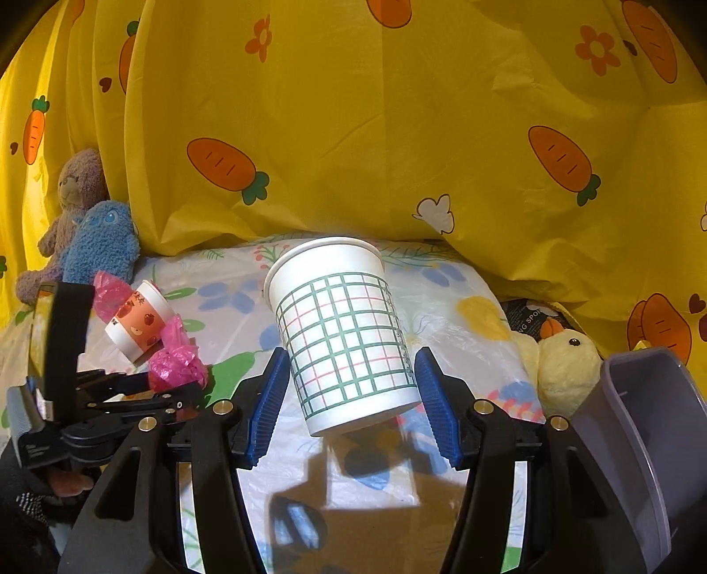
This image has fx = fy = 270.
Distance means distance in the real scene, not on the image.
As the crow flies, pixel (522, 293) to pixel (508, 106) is 12.9 inches.
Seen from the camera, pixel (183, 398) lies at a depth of 6.8 inches.
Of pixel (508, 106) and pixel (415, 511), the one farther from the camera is pixel (508, 106).
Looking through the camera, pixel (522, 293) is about 17.1 inches away.
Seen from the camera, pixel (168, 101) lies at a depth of 10.7 inches.
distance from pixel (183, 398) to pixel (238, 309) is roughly 6.4 inches
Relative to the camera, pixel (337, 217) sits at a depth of 15.3 inches.
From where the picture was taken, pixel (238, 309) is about 12.7 inches away.
